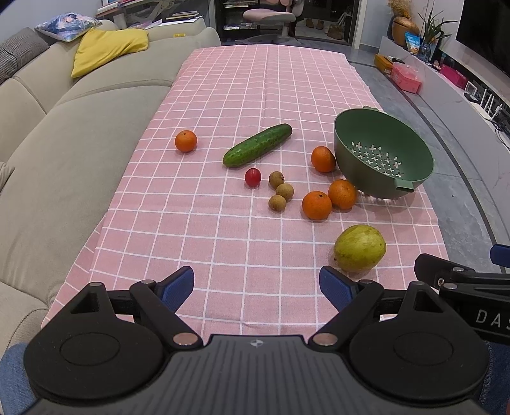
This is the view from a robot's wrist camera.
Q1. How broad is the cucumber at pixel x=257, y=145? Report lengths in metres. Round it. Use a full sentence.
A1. The width across the cucumber at pixel x=257, y=145 works out to 0.04 metres.

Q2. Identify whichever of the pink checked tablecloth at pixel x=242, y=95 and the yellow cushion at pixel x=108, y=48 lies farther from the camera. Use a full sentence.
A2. Between the pink checked tablecloth at pixel x=242, y=95 and the yellow cushion at pixel x=108, y=48, the one lying at greater depth is the yellow cushion.

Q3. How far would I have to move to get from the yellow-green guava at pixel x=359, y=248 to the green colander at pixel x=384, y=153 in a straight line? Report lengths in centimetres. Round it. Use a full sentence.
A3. A string stretched from the yellow-green guava at pixel x=359, y=248 to the green colander at pixel x=384, y=153 would measure 29 centimetres.

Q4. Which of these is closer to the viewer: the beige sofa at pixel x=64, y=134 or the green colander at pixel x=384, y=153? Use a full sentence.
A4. When the beige sofa at pixel x=64, y=134 and the green colander at pixel x=384, y=153 are compared by distance to the camera, the closer is the green colander.

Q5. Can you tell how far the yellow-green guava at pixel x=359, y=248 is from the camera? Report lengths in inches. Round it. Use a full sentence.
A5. In camera coordinates, the yellow-green guava at pixel x=359, y=248 has a depth of 11 inches.

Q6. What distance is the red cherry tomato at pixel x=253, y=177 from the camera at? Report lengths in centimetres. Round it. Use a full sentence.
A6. The z-distance from the camera to the red cherry tomato at pixel x=253, y=177 is 38 centimetres.

